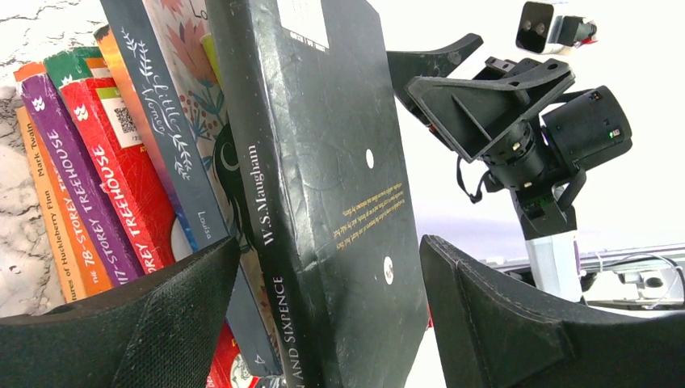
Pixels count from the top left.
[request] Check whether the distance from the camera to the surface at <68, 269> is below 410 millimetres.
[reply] Yep
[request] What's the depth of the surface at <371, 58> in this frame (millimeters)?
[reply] By my estimate, the surface at <371, 58> is 208 millimetres from the camera.
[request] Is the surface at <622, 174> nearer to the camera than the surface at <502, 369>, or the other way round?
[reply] Weighing the surface at <502, 369> against the surface at <622, 174> for camera distance, the nearer is the surface at <502, 369>.
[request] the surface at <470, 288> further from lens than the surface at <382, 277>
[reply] Nope
